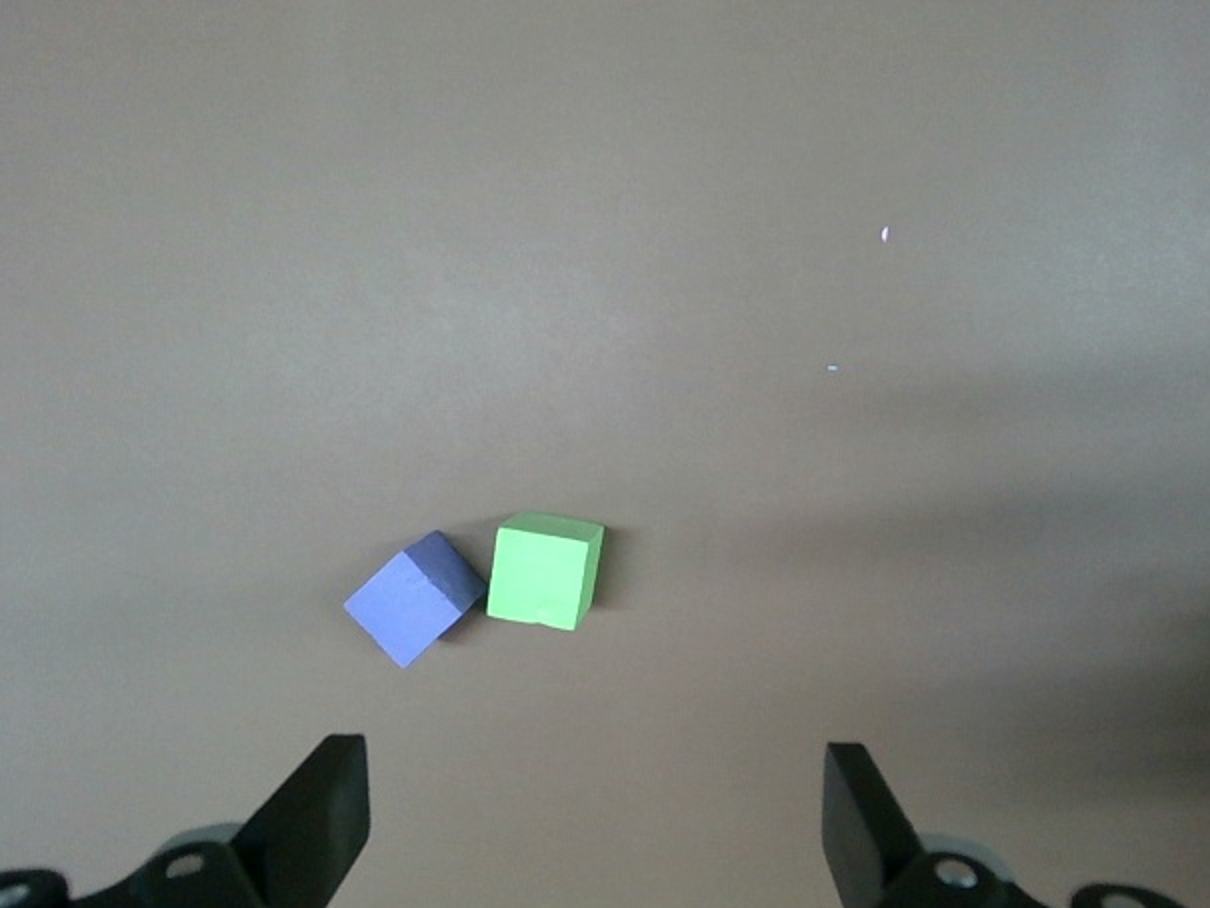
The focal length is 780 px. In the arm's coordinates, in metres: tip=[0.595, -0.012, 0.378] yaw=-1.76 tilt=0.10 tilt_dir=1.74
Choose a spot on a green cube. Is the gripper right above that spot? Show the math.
Green cube: pixel (545, 571)
Going straight down, the gripper lands at: (685, 508)
Error right in the image ~ -0.088 m
Error up in the image ~ -0.031 m
Image right, in the arm's axes = (cos(yaw), sin(yaw)) = (cos(-1.76), sin(-1.76)) = (-0.188, -0.982)
Image up, in the arm's axes = (-sin(yaw), cos(yaw)) = (0.982, -0.188)
Move = error right * image right + error up * image up = -0.088 * (-0.188, -0.982) + (-0.031) * (0.982, -0.188) = (-0.014, 0.092) m
Goal = tip + move = (0.595, -0.012) + (-0.014, 0.092) = (0.581, 0.080) m
Length of the move = sqrt((-0.014)**2 + 0.092**2) = 0.093 m
Lined up (within 0.02 m)? 0.093 >= 0.02, so no
